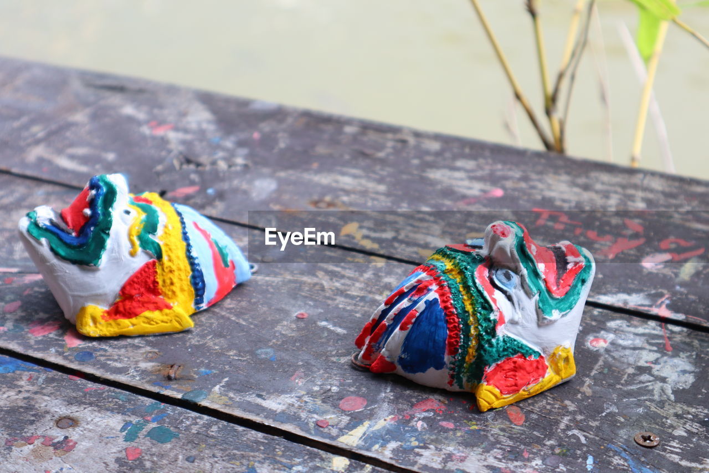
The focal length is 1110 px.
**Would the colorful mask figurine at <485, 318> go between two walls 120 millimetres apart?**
yes

